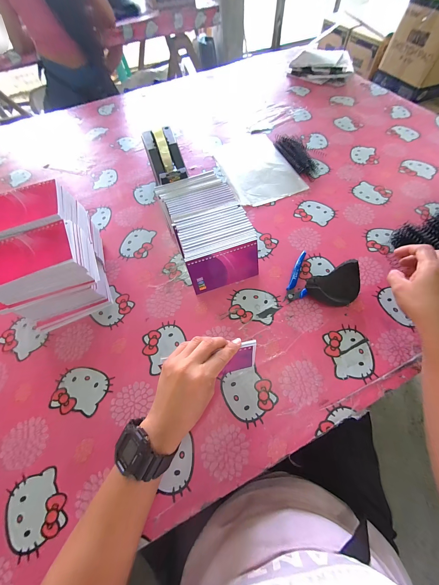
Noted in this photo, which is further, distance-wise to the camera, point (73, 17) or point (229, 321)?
point (73, 17)

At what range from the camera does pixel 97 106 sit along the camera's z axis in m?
0.788

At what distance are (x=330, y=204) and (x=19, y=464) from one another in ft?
2.414

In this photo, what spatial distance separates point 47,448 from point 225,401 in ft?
0.878

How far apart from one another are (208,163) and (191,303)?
424mm

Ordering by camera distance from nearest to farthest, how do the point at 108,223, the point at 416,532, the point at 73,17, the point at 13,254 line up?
the point at 13,254 < the point at 416,532 < the point at 108,223 < the point at 73,17

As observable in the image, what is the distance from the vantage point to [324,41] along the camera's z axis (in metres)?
1.611

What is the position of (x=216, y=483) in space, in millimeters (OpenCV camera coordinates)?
(-4, 258, 291)

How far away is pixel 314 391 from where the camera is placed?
0.333 metres

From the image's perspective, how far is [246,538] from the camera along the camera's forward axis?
0.273 metres

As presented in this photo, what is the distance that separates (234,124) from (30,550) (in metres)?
1.004

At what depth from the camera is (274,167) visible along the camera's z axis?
22.09 inches

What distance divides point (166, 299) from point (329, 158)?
0.571 metres

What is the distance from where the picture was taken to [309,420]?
31.5cm

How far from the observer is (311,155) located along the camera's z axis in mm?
572

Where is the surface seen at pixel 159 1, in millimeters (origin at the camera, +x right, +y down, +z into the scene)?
(-365, -1757, 1298)

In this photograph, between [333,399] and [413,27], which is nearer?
[333,399]

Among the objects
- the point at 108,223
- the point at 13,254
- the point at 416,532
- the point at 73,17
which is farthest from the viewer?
the point at 73,17

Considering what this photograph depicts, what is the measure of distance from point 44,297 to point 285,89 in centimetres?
102.1

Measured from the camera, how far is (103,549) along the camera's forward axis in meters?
0.208

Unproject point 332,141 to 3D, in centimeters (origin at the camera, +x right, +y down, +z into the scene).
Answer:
(32.3, -43.4, 61.6)

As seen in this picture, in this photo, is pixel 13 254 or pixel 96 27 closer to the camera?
pixel 13 254

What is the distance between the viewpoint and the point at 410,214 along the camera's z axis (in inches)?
18.82
